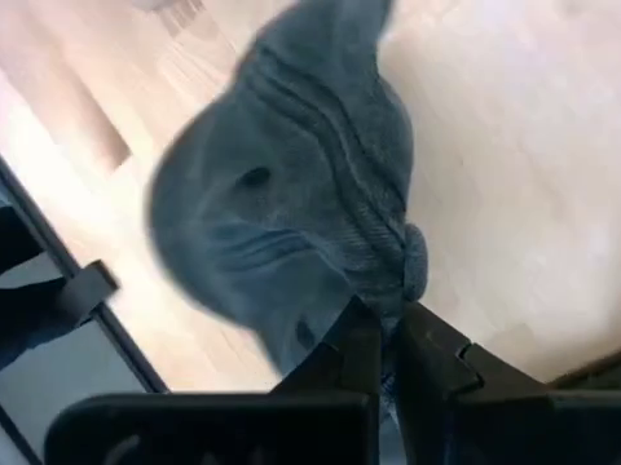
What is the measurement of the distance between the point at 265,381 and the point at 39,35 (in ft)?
0.866

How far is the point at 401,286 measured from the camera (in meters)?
0.099

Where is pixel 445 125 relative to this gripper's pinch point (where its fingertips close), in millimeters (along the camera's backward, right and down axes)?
(-102, 50, -74)

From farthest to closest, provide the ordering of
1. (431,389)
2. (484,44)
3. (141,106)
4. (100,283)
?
(100,283) → (141,106) → (484,44) → (431,389)

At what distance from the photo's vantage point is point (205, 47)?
242mm

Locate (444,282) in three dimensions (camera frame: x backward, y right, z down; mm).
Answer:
(-227, 75, 28)

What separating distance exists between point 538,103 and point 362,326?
0.170 m

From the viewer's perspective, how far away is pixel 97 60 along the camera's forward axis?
0.266m

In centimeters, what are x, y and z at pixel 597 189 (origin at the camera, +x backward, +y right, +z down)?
(-19.3, 14.0, -2.1)

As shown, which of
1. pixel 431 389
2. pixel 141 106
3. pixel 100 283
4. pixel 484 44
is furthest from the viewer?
pixel 100 283

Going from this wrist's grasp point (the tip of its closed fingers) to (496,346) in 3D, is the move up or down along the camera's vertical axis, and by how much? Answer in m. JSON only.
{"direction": "down", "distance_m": 0.045}

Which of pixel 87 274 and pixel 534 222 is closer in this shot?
pixel 534 222

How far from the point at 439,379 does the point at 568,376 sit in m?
0.203

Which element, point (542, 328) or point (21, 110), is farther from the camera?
point (21, 110)

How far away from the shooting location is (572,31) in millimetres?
182

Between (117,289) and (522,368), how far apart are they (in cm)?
26.9

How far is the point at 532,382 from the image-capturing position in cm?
6.0

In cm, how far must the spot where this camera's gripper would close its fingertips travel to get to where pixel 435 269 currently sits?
13.0

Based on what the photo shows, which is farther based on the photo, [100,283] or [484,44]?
[100,283]

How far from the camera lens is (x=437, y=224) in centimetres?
22.2

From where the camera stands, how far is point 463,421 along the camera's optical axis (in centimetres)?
5.3

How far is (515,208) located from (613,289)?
0.213ft

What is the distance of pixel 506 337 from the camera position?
0.222 metres

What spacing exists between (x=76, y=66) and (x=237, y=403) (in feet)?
0.979

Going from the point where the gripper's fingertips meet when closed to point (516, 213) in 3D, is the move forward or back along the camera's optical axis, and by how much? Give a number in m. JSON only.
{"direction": "forward", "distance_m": 0.100}

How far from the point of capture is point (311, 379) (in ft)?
0.204

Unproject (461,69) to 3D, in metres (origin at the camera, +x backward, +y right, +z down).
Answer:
(-0.201, 0.075, -0.081)
